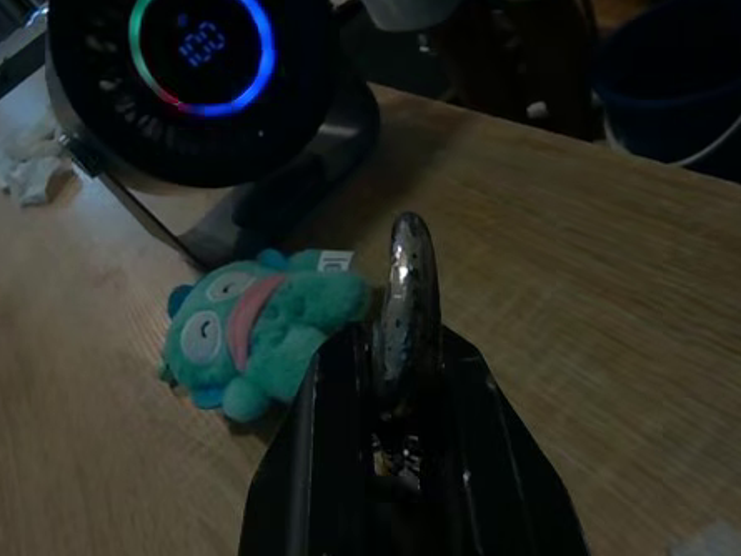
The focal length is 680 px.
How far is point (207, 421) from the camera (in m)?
0.292
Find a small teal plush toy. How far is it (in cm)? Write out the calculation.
Position in the image: (250, 325)
Edge pixels: (191, 394), (314, 249)
Apparent size = √((314 - 191)² + (394 - 249)²) = 190 px
Actual size ≈ 8.2 cm
Depth = focal length · actual size / apparent size = 680 · 8.2 / 190 = 29.3 cm
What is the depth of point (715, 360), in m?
0.199
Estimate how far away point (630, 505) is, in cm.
18.2
